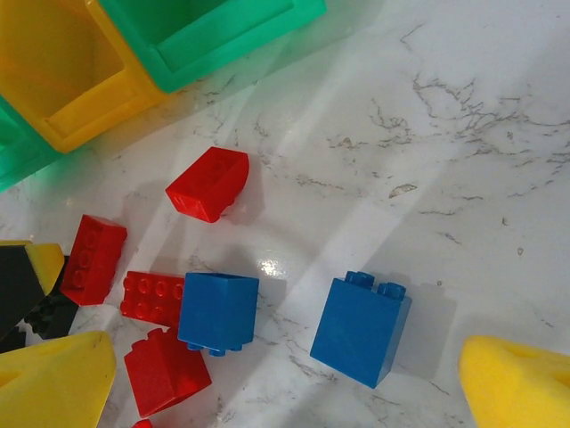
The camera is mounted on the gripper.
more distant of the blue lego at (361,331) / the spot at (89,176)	spot at (89,176)
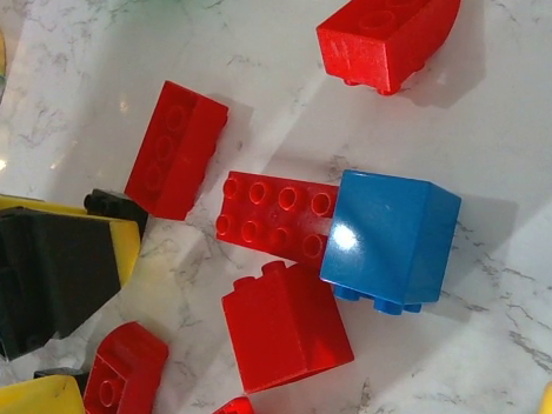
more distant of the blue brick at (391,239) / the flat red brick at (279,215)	flat red brick
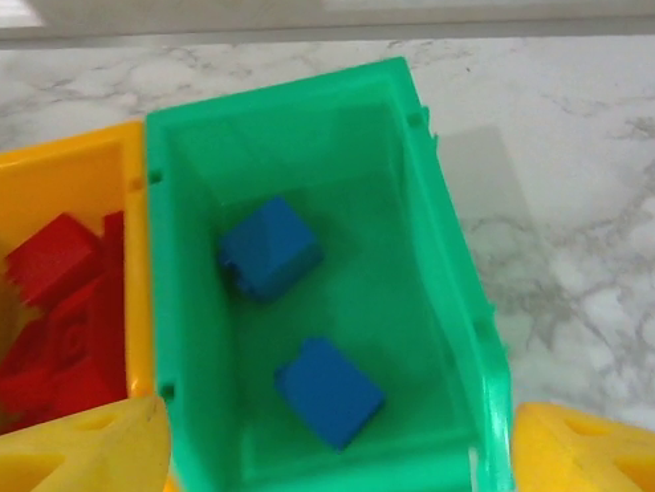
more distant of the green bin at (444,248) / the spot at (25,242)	spot at (25,242)
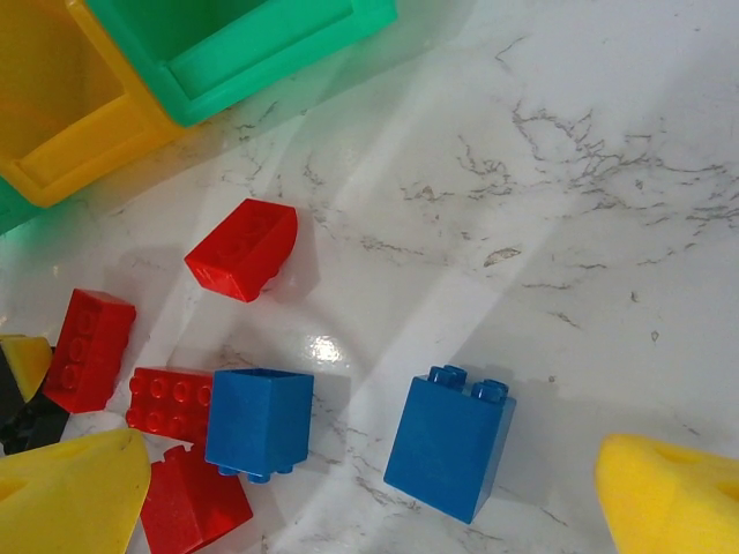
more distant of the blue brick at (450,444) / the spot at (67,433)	spot at (67,433)
